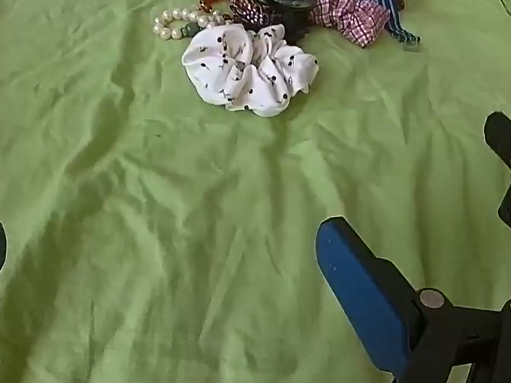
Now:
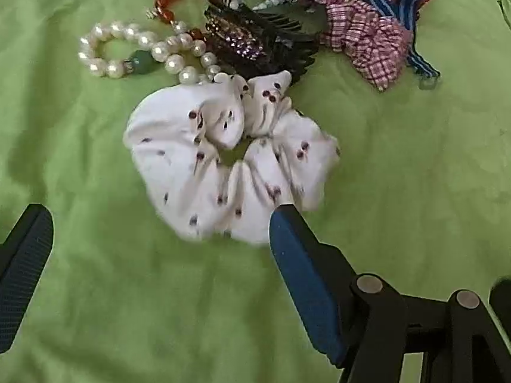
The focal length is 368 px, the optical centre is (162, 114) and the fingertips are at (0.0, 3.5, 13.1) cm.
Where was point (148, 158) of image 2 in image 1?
[195, 69]
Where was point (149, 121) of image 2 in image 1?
[195, 49]
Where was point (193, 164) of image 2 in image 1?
[221, 65]
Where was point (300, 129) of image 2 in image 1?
[289, 51]
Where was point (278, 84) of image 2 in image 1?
[274, 29]
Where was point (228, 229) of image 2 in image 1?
[246, 104]
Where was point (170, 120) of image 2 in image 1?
[207, 45]
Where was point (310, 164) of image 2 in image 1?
[295, 65]
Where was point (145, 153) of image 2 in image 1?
[193, 66]
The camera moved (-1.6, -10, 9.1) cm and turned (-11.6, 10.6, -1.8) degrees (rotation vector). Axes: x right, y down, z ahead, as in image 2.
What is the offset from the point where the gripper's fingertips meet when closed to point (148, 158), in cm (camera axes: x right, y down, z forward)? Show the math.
In image 1: (195, 69)
Lens distortion: small
With the camera's turn undone = (195, 69) rotated by (11.6, -10.6, 1.8) degrees = (129, -10)
Disparity in y = -10 - 158 = -168 px
Pixels from centre = -10 - 114 = -124 px
Depth = (focal length · move down - pixels from centre · move ahead) / disparity = (368 · (-10) - (-124) · 9.1) / (-168) = (-3680 - (-1128.4)) / (-168) = -2551.6 / (-168) = 15.2 cm
Right of the camera = (x - centre x) · depth / focal length = (148 - 162) · 15.2 / 368 = -0.6 cm
Down from the camera = (y - centre y) · depth / focal length = (158 - 114) · 15.2 / 368 = 1.8 cm
From the fingertips = (right, down, depth) - fingertips = (-0.6, 1.8, 15.2) - (0.0, 3.5, 13.1) = (-0.6, -1.7, 2.1) cm
Between the fingers? no
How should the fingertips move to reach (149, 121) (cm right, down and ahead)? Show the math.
In image 1: (195, 49)
Lens distortion: small
With the camera's turn undone = (195, 49) rotated by (11.6, -10.6, 1.8) degrees = (130, -32)
Disparity in y = -32 - 121 = -153 px
Pixels from centre = -32 - 114 = -146 px
Depth = (focal length · move down - pixels from centre · move ahead) / disparity = (368 · (-10) - (-146) · 9.1) / (-153) = (-3680 - (-1328.6)) / (-153) = -2351.4 / (-153) = 15.4 cm
Right of the camera = (x - centre x) · depth / focal length = (149 - 162) · 15.4 / 368 = -0.5 cm
Down from the camera = (y - centre y) · depth / focal length = (121 - 114) · 15.4 / 368 = 0.3 cm
From the fingertips = (right, down, depth) - fingertips = (-0.5, 0.3, 15.4) - (0.0, 3.5, 13.1) = (-0.5, -3.2, 2.3) cm
Between the fingers? no
